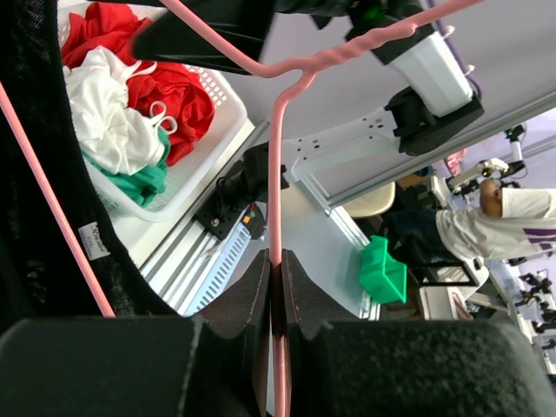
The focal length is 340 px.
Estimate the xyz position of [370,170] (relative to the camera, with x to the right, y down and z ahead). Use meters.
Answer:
(0.235, -0.112, 0.885)

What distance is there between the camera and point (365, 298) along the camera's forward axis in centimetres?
93.3

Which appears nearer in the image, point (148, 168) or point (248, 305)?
point (248, 305)

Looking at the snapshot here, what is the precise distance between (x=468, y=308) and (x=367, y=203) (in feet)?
5.656

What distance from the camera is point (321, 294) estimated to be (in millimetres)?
91

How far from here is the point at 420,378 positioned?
30mm

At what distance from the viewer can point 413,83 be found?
41.2 cm

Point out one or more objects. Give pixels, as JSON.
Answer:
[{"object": "pink hanger", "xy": [276, 156]}]

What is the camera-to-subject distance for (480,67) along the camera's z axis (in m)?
0.678

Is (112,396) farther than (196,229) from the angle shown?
No

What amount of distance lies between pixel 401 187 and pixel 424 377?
2196 millimetres

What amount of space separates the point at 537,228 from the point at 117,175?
74.88 inches

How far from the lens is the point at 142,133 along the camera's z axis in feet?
1.402

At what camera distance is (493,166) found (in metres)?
1.799

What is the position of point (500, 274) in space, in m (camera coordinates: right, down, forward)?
(1.829, 0.498, 2.793)

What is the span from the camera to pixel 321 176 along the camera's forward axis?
941 mm

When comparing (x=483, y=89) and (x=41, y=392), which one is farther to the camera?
(x=483, y=89)

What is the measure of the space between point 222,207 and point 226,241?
0.064 m
